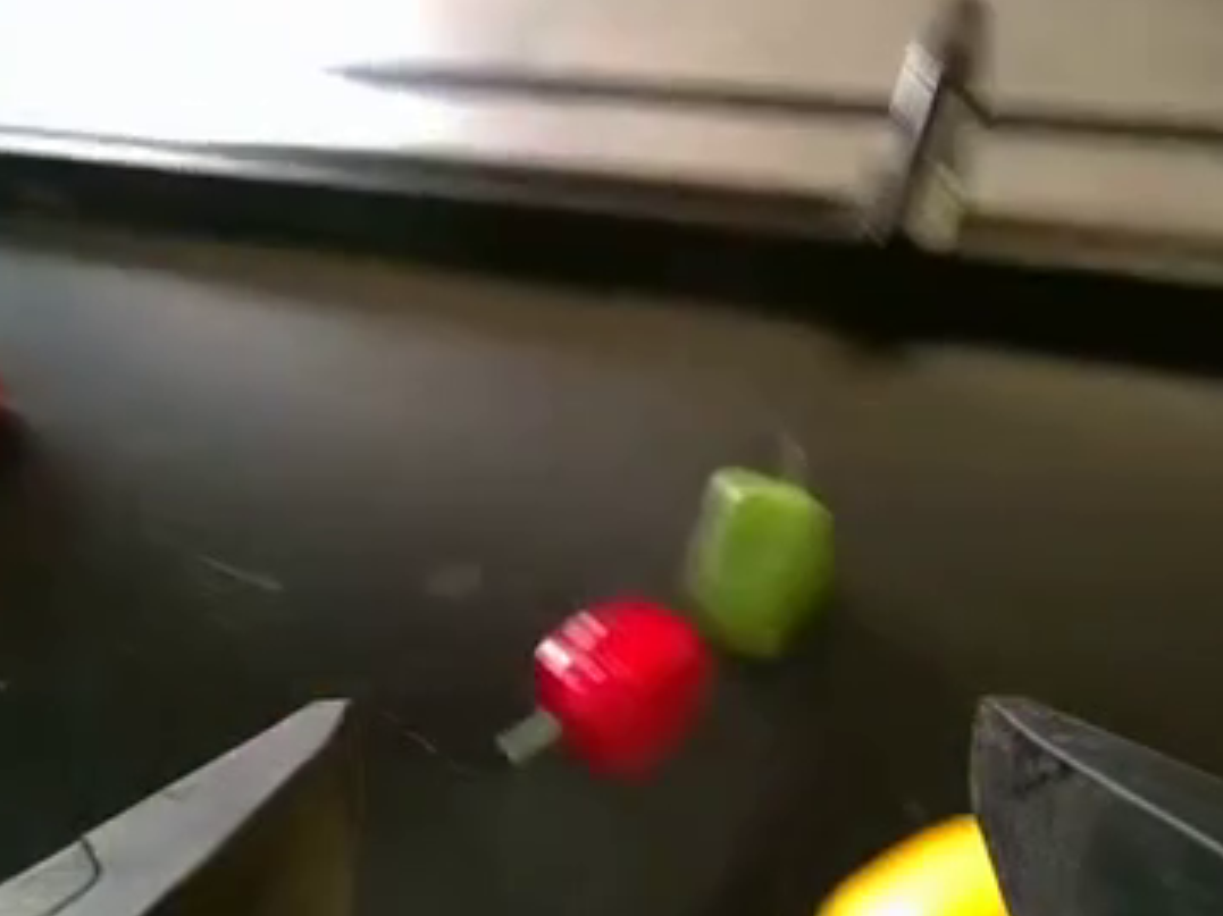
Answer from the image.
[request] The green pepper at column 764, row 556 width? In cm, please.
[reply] ~3.3 centimetres
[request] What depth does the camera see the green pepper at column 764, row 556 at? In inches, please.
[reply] ~9.2 inches
